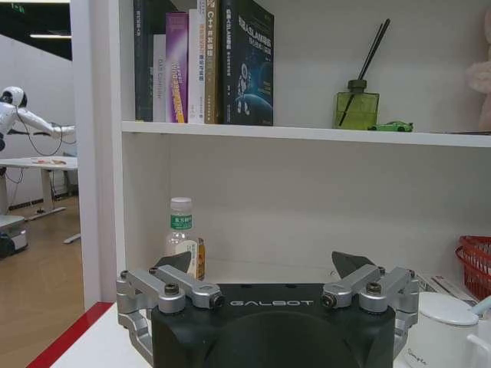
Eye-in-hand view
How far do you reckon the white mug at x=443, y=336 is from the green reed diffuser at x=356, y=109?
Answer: 18.1in
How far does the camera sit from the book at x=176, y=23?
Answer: 21.7in
